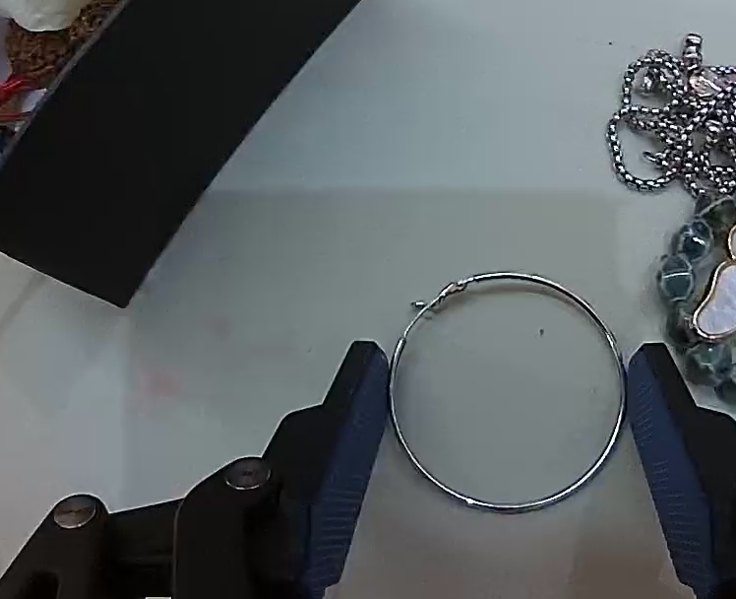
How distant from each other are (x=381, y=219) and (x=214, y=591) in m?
0.092

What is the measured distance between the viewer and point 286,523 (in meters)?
0.080

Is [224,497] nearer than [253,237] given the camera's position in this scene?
Yes

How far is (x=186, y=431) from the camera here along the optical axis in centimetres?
13.5

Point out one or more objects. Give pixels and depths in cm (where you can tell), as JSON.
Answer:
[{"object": "open black box", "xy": [220, 41], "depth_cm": 12.3}, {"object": "silver chain", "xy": [731, 118]}, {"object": "silver hoop", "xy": [505, 505]}]

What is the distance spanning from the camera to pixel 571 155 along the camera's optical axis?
13.1 cm

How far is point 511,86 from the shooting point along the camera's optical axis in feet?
0.455

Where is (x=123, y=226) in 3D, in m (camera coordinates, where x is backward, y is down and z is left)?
(-0.131, -0.015, 0.057)

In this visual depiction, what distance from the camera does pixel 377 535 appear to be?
121 mm

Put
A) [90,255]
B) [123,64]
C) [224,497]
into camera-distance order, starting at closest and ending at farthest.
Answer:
1. [224,497]
2. [123,64]
3. [90,255]

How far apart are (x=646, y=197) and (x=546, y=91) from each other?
0.119 ft

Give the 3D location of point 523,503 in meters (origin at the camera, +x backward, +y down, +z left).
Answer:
(-0.116, 0.042, -0.030)

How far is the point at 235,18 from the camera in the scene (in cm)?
12.1

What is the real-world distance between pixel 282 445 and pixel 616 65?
0.117 metres

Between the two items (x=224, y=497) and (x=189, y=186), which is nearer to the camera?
(x=224, y=497)

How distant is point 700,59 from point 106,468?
0.589ft

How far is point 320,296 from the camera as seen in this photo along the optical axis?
0.136 metres

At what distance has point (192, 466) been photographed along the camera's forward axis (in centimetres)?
13.2
